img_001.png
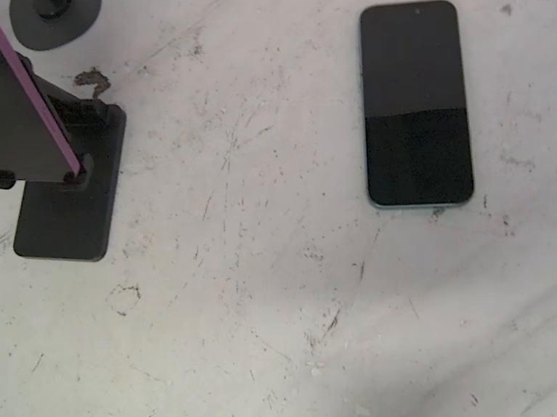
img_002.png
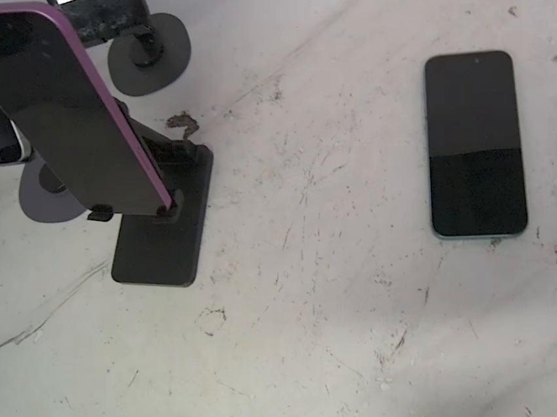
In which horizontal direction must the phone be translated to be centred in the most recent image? Left.
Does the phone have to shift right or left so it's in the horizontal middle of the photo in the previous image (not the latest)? Left.
